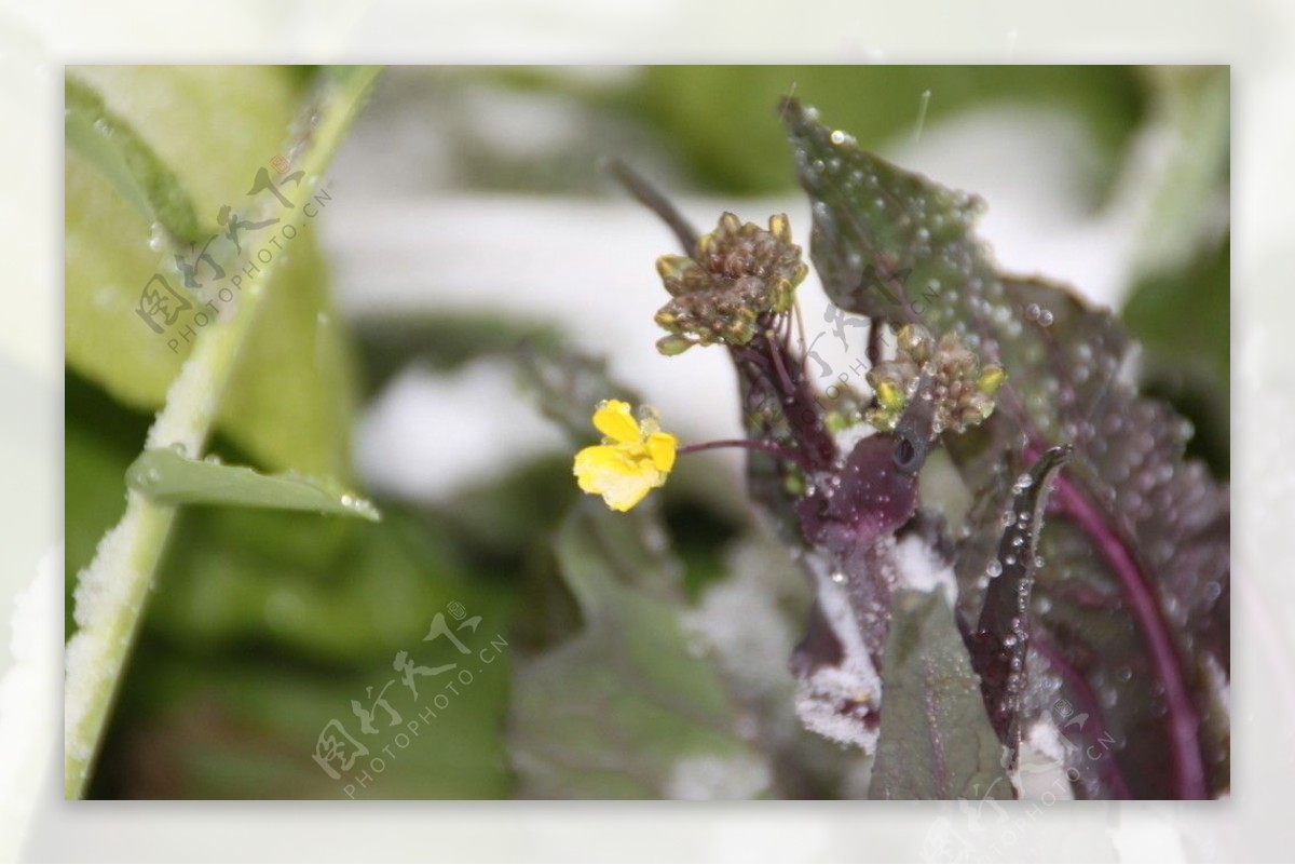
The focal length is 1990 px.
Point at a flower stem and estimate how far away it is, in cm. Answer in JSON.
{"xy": [151, 518], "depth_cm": 25.3}
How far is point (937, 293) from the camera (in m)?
0.253
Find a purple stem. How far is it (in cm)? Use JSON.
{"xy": [1148, 635], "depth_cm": 25.8}
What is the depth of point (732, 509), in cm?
26.0
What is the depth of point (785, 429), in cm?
25.0
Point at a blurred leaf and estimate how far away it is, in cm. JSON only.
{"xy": [1035, 414], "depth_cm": 25.4}
